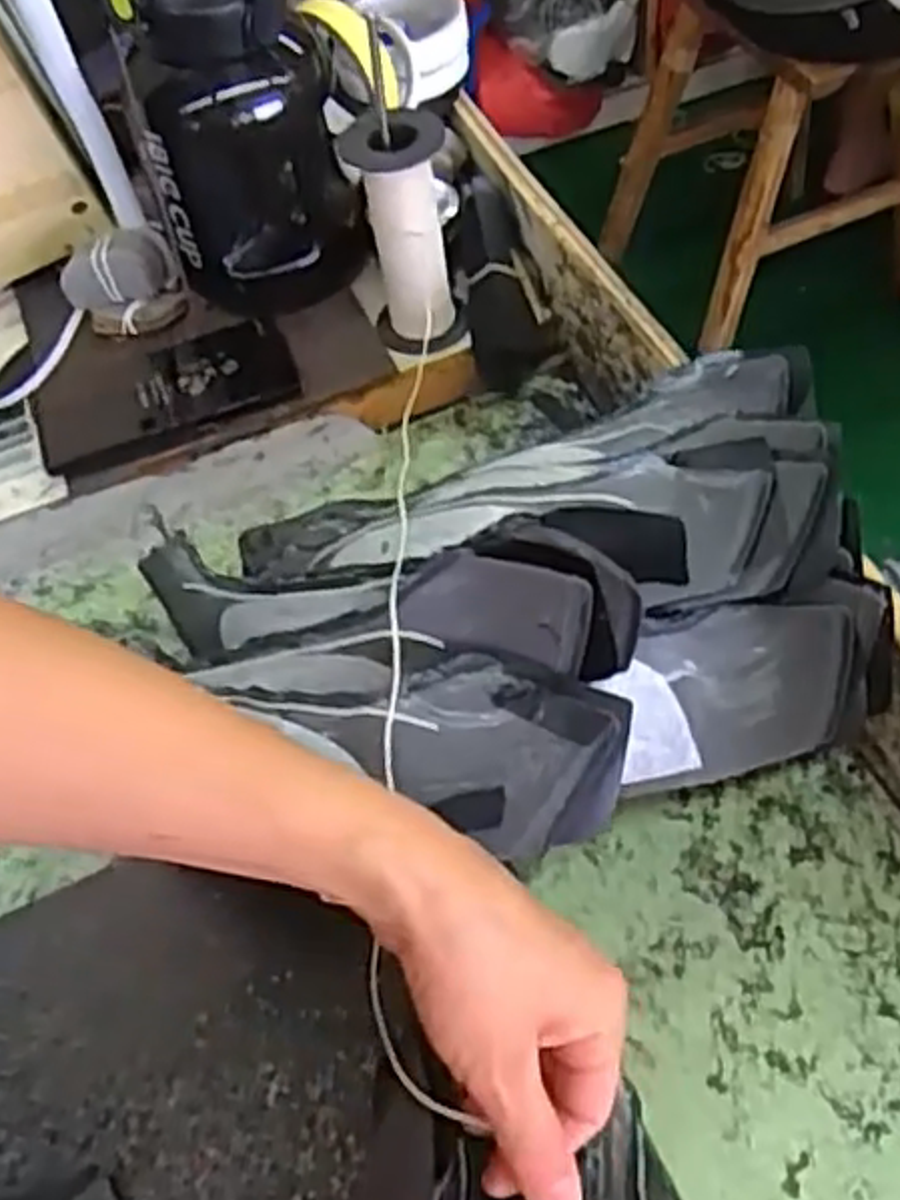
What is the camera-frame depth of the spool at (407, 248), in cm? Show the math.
Edge pixels: (387, 111), (410, 360)
Actual span parallel to the image plane: about 14.9 cm
Apparent span = sqrt((410 - 387)^2 + (360 - 111)^2) = 250 px
Focal length: about 1130 px
Depth = focal length * actual span / apparent span = 1130 * 14.9 / 250 = 67.3 cm
